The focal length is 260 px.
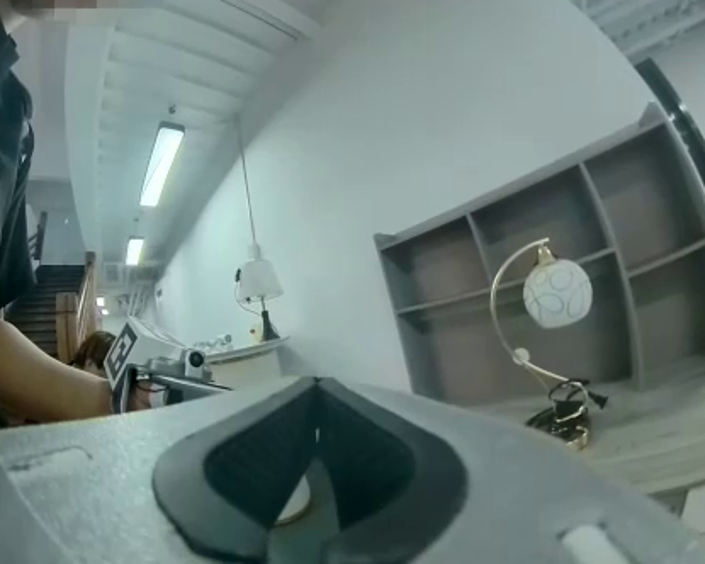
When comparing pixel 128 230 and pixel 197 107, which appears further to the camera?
pixel 128 230

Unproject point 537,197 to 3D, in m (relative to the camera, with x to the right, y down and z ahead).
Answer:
(0.537, -0.223, 0.641)

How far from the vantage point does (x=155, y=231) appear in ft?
10.181

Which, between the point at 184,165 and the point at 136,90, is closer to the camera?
the point at 136,90

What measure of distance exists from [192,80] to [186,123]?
44.8 centimetres

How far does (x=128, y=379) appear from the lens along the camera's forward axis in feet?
0.601

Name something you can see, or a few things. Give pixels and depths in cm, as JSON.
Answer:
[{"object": "lamp", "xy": [558, 293], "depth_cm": 40.7}]

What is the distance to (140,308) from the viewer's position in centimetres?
436.4

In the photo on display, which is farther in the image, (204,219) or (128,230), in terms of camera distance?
(128,230)

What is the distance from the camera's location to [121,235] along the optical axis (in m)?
2.853

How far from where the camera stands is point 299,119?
1266 millimetres

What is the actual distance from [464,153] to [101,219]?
13.045 ft

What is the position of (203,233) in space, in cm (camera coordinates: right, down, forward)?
(-149.1, -46.0, 227.2)

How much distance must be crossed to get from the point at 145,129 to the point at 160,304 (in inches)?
131.43

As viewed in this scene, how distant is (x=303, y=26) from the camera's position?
1038 millimetres

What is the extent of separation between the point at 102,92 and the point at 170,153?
734 mm

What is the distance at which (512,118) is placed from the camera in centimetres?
65.2

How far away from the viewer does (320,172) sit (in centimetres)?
119.4
